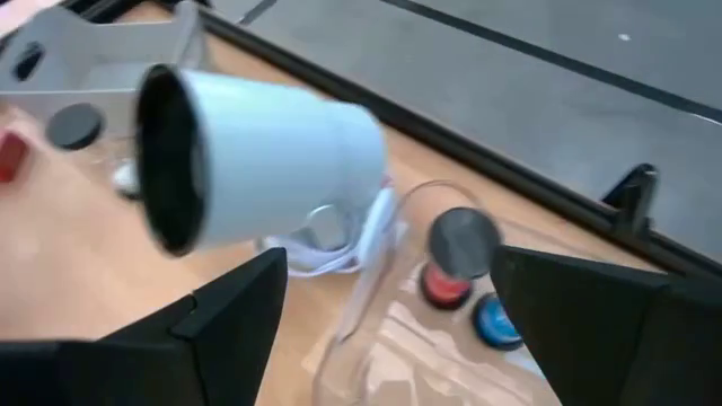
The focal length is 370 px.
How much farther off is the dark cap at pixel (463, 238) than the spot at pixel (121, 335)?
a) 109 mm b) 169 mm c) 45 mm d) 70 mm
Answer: b
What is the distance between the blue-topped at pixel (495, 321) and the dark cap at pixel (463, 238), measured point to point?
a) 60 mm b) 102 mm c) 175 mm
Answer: b
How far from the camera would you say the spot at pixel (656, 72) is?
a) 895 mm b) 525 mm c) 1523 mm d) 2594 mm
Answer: c
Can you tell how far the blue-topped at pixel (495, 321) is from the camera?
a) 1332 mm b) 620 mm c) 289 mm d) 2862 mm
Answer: c
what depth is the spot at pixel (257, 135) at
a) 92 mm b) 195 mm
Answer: b
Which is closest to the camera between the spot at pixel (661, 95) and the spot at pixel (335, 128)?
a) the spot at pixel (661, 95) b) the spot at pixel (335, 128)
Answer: b
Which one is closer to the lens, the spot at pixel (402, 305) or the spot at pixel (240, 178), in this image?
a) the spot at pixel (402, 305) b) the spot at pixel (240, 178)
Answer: b
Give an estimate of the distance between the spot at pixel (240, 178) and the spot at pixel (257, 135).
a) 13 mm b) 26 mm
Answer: b
